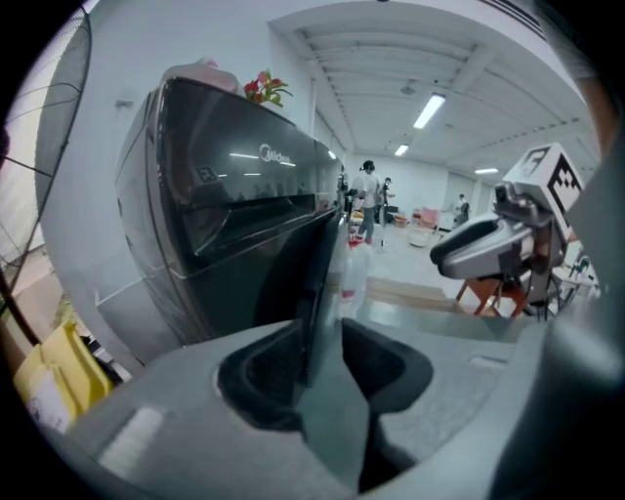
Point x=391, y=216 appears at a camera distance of 426 cm.
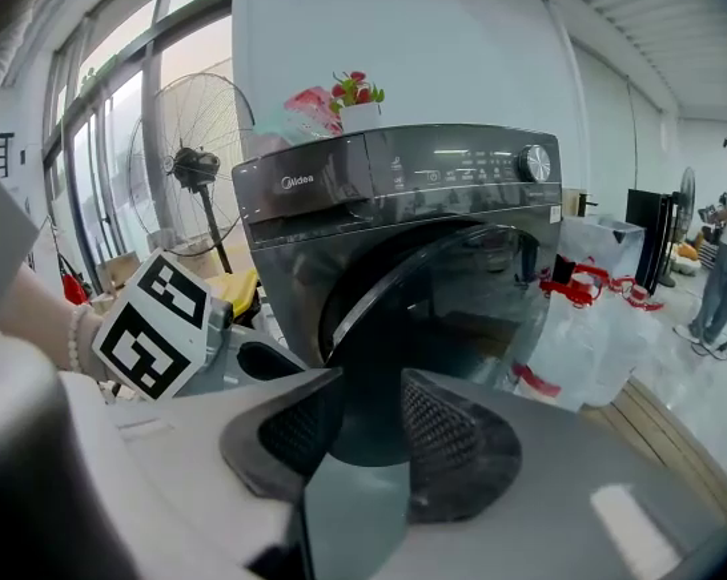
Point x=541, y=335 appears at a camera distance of 38 cm.
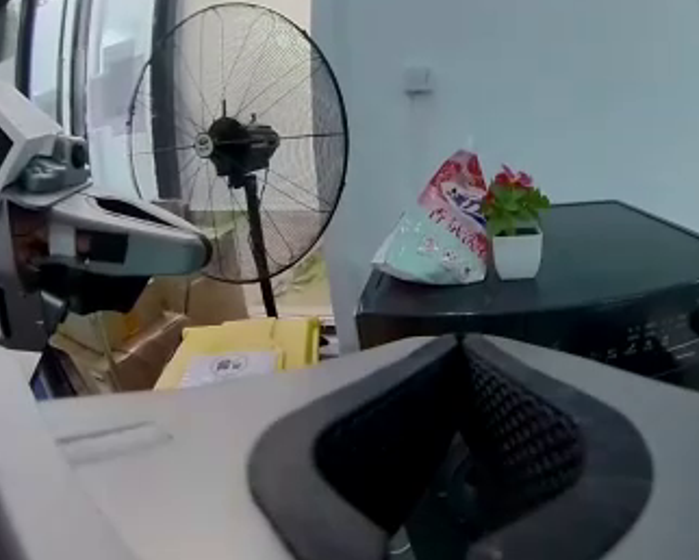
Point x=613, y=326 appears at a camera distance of 32 cm.
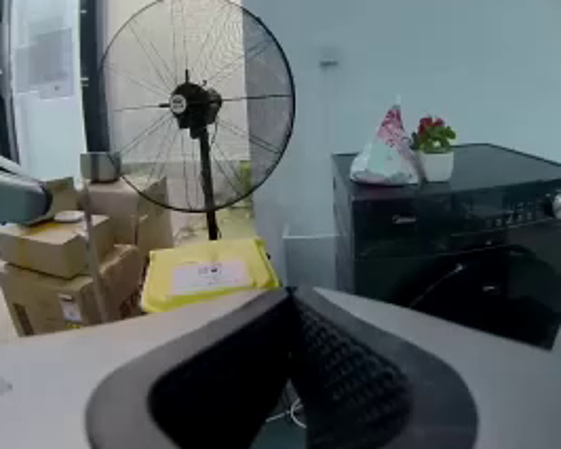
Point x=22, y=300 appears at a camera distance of 110 cm.
